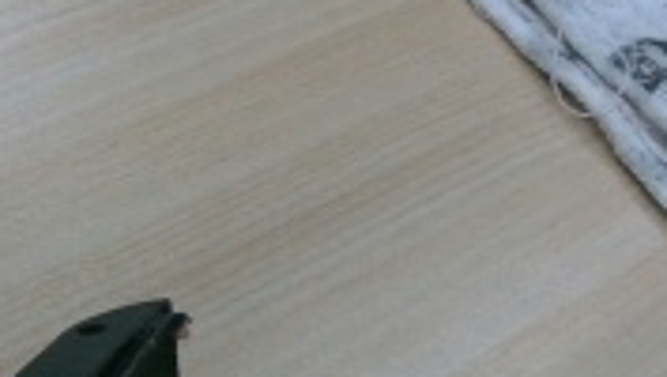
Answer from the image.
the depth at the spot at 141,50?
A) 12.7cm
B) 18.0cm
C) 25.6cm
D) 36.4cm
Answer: B
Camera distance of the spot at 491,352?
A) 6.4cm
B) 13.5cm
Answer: B
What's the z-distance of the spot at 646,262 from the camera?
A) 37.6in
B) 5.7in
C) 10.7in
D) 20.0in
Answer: B
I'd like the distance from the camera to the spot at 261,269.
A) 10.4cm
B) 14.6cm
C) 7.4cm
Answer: B
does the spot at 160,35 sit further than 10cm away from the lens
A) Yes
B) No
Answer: A
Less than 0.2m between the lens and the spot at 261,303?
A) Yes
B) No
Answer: A
